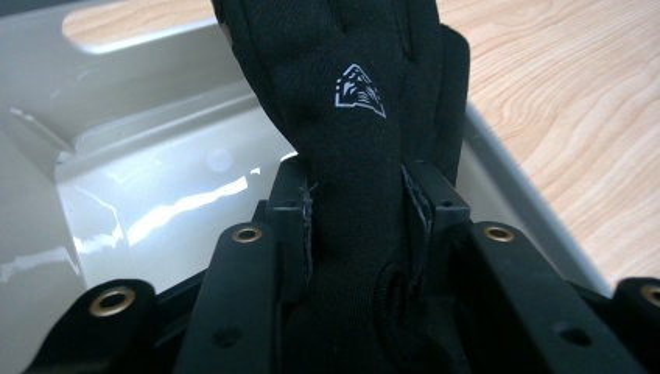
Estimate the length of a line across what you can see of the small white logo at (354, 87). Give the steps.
Actual size ≈ 1.3 cm
Edge pixels: (334, 83), (378, 92)
Size in pixels = √((378 - 334)² + (92 - 83)²) = 45 px
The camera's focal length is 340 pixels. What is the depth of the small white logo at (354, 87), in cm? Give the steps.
Distance from the camera = focal length · actual size / size in pixels = 340 · 1.3 / 45 = 9.8 cm
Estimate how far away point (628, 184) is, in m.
0.254
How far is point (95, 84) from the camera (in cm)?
18.3
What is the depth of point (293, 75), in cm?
9.7
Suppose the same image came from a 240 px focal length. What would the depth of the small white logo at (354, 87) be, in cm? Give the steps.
Distance from the camera = focal length · actual size / size in pixels = 240 · 1.3 / 45 = 6.9 cm
